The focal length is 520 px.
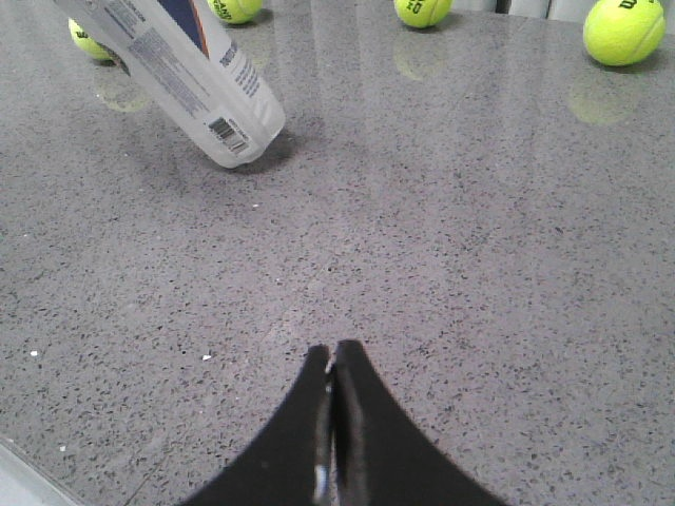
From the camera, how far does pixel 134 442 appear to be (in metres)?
0.252

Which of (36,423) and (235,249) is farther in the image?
(235,249)

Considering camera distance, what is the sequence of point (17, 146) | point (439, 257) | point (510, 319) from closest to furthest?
point (510, 319) < point (439, 257) < point (17, 146)

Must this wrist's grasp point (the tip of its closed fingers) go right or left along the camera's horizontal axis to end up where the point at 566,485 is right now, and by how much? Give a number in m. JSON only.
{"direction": "right", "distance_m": 0.097}

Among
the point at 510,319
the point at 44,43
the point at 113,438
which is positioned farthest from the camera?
the point at 44,43

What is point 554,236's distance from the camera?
0.337 m

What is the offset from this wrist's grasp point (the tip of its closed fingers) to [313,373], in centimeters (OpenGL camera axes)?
(-0.7, 0.7, 2.0)

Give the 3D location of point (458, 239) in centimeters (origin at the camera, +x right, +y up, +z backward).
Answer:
(8.1, 0.1, -34.1)

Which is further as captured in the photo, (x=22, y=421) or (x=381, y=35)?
(x=381, y=35)

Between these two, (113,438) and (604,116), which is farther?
(604,116)

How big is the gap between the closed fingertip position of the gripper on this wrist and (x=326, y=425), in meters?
0.036

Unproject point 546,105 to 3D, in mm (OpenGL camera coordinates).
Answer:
(186, 118, -458)

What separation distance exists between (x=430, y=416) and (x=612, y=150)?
0.273 meters

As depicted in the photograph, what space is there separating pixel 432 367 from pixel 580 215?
161mm

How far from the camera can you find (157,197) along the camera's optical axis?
0.395 metres

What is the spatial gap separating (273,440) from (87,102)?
0.527 metres

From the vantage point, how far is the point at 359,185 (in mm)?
392

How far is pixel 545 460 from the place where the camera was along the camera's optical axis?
0.765ft

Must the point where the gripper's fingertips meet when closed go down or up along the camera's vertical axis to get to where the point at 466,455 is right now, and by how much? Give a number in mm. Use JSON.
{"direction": "down", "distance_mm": 65}

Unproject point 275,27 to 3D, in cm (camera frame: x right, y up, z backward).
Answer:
(-7.0, 25.7, -63.0)

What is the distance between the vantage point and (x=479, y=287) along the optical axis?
310 mm

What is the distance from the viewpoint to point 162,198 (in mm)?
394

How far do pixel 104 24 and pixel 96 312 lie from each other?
175mm

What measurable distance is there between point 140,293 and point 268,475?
28.1 cm

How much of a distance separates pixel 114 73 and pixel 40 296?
32.4cm

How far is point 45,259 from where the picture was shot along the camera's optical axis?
0.353 metres

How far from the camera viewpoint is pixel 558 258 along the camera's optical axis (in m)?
0.323
